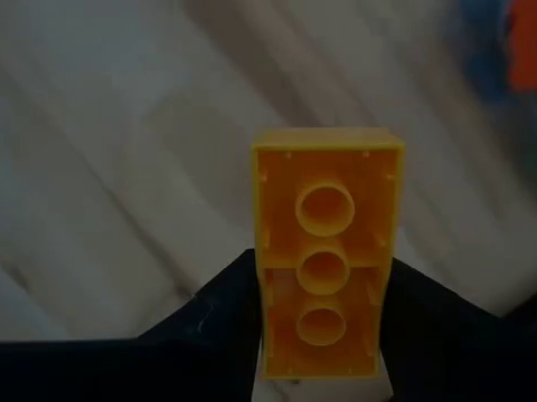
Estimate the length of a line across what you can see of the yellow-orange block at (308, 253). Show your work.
True size ≈ 3.2 cm
Opposite edges: (256, 253), (392, 253)
Size in pixels = 392 − 256 = 136 px
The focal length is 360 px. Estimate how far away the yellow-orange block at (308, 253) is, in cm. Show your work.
Depth = focal length × true size / size in pixels = 360 × 3.2 / 136 = 8.5 cm
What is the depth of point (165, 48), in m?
0.227
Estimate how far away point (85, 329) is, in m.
0.253
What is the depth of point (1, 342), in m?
0.252
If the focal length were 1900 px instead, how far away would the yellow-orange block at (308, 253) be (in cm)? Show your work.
Depth = focal length × true size / size in pixels = 1900 × 3.2 / 136 = 44.7 cm
